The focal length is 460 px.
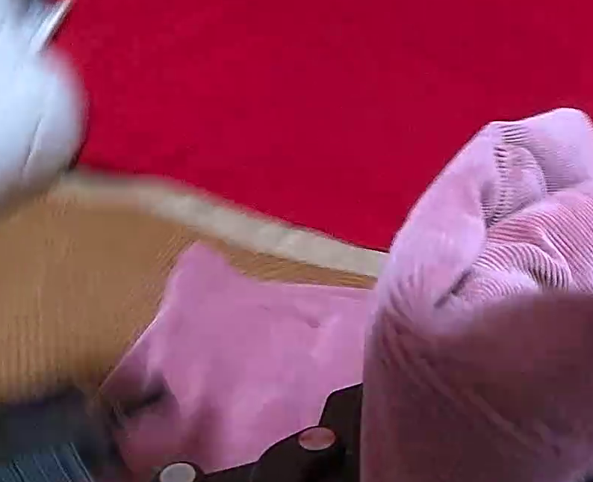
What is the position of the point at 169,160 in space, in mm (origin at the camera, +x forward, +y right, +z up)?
(573, -166, 99)

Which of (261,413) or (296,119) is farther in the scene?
(296,119)

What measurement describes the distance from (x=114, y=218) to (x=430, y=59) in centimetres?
43.9

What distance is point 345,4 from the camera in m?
0.475

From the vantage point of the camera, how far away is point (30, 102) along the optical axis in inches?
20.54

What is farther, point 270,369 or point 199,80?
point 199,80

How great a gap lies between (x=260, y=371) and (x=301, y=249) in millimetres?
217

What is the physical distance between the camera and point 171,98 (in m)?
0.556

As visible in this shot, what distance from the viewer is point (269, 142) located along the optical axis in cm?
52.8

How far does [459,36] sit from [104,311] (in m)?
0.485

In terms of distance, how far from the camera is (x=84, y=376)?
0.419 meters

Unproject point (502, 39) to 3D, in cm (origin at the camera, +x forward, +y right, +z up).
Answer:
(42.4, 21.0, 21.7)

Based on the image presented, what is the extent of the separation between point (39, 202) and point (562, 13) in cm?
72.1

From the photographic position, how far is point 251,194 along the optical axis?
0.554 m

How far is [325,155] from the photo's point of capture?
1.673ft

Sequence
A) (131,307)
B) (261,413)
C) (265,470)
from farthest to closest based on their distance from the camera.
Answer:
1. (131,307)
2. (261,413)
3. (265,470)

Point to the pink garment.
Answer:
(534, 299)

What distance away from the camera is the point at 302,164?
0.522 m
